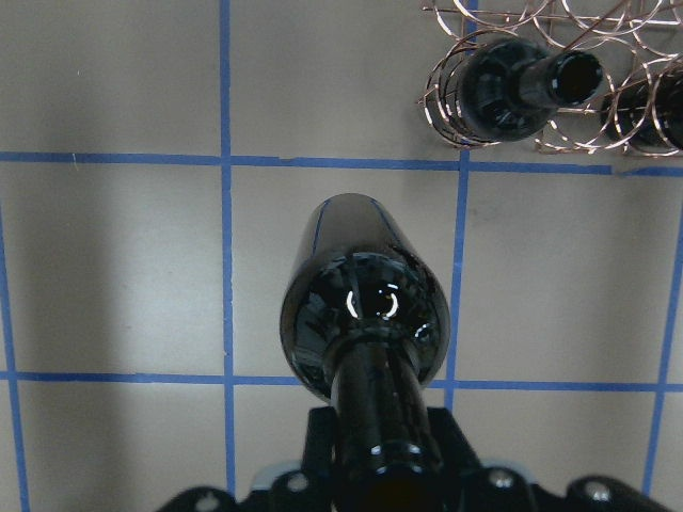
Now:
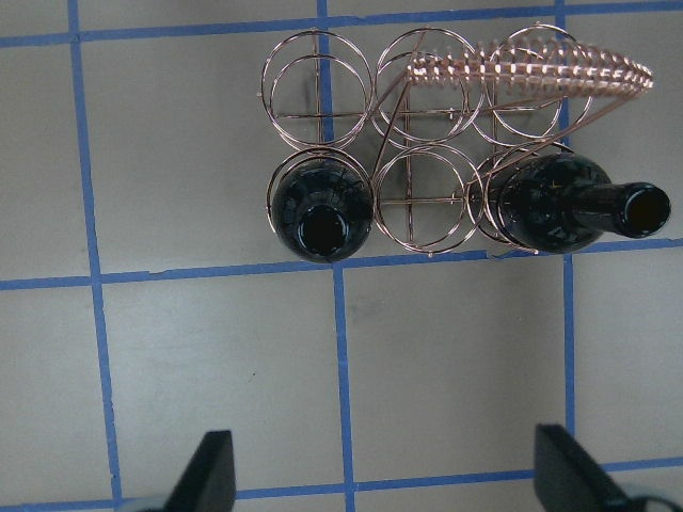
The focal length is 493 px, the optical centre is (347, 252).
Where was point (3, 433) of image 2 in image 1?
[123, 304]
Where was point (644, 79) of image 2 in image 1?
out of view
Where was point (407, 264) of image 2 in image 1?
[532, 172]
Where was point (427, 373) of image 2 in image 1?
[537, 282]
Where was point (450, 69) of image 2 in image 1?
out of view
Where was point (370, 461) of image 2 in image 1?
[472, 361]
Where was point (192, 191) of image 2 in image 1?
[330, 79]
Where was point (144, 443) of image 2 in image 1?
[259, 325]
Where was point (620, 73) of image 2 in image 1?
out of view
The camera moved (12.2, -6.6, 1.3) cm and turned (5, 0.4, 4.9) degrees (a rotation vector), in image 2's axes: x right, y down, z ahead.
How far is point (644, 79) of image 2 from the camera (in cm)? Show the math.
Same point in image 1: out of view, so can't triangulate
Depth ≈ 18.7 cm
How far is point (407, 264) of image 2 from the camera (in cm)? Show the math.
Same point in image 1: (532, 172)
Lens distortion: small
With the camera's turn undone = (532, 172) rotated by (-5, -0.4, -4.9) degrees = (520, 201)
Disparity in x = 520 − 407 = 113 px
Pixels from centre = 520 − 347 = 173 px
Depth = (focal length × move right − pixels from centre × move ahead) / disparity = (493 × 12.2 − 173 × 1.3) / 113 = (6014.6 − 224.9) / 113 = 5789.7 / 113 = 51.2 cm
